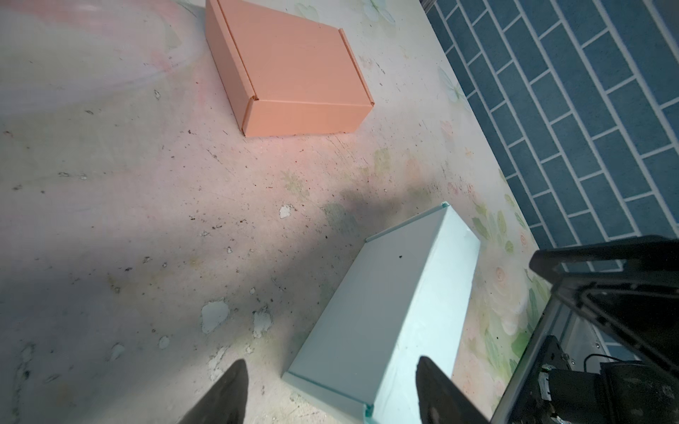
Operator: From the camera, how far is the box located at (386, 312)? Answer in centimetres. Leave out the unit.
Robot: 14.8
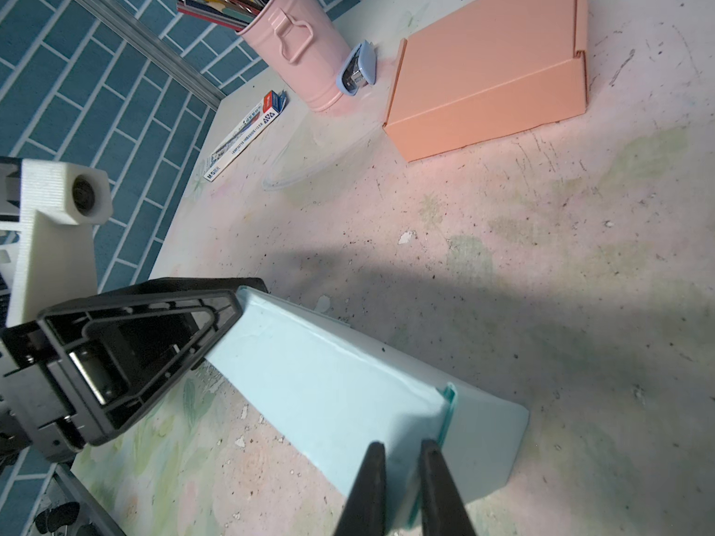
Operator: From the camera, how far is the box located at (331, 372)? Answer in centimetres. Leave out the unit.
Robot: 12.6
